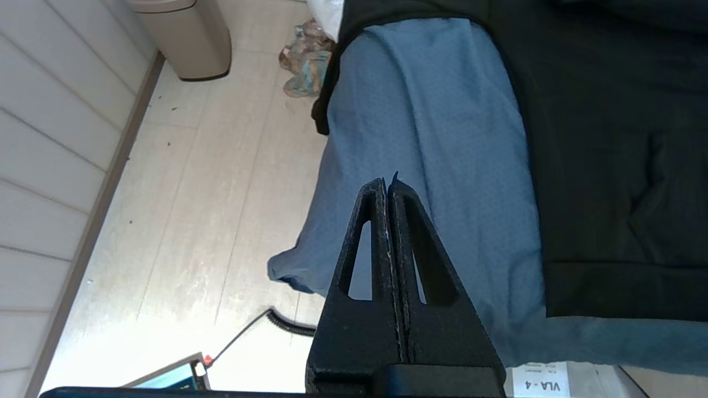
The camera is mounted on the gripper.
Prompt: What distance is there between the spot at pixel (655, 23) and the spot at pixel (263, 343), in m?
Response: Approximately 0.986 metres

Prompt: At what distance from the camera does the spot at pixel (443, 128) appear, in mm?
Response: Approximately 428 millimetres

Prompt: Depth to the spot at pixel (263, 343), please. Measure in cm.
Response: Approximately 93.7 centimetres

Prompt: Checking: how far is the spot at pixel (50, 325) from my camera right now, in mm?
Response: Approximately 949 millimetres

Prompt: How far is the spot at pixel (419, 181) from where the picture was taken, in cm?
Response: Approximately 41.7 centimetres

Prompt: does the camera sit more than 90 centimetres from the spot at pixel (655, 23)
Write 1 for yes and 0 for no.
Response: 0

